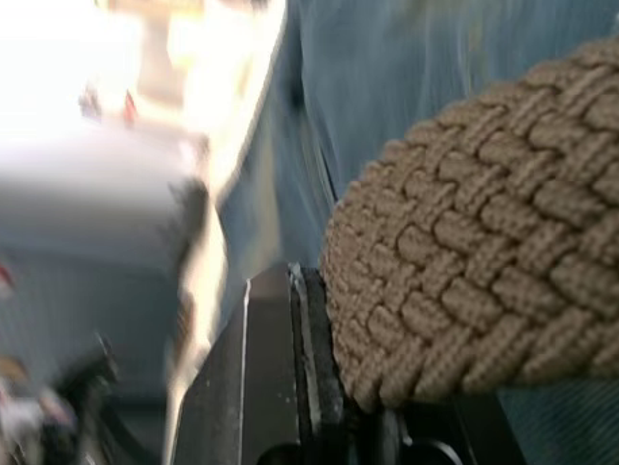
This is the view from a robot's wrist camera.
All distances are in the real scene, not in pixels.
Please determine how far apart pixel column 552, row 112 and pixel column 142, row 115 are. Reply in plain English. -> Pixel column 142, row 115 lies at a distance from pixel column 552, row 112 of about 891 millimetres.
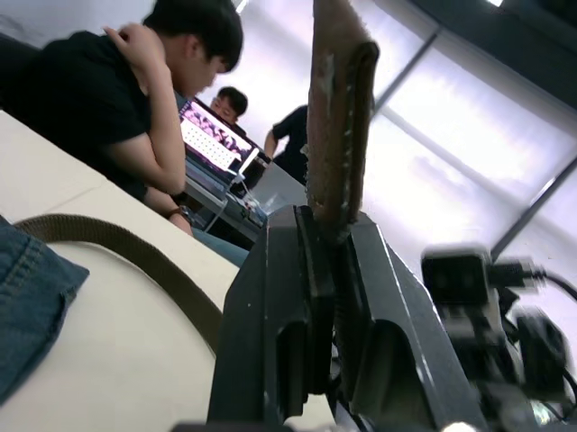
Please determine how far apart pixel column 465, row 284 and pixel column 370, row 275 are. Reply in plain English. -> Pixel column 370, row 275 lies at a distance from pixel column 465, row 284 of about 196 millimetres.
